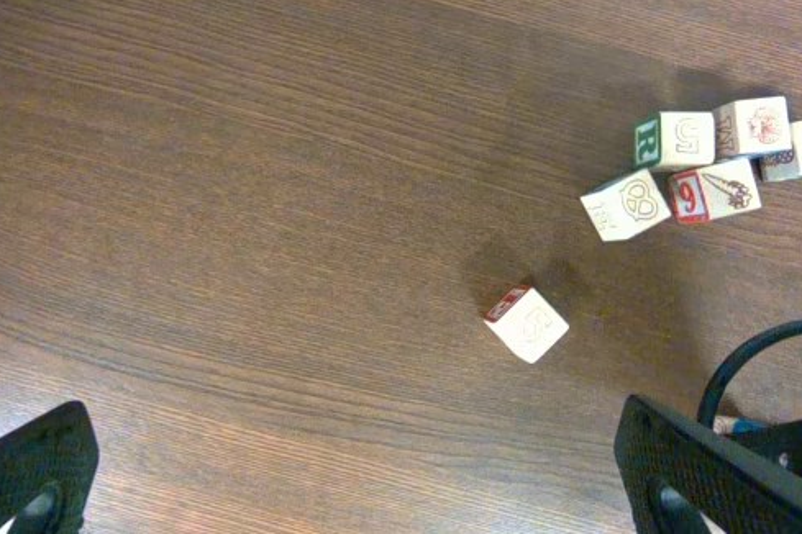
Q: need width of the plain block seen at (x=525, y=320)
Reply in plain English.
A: I'd put it at 3.6 cm.
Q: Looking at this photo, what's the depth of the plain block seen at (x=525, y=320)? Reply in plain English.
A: It's roughly 29.2 cm from the lens.
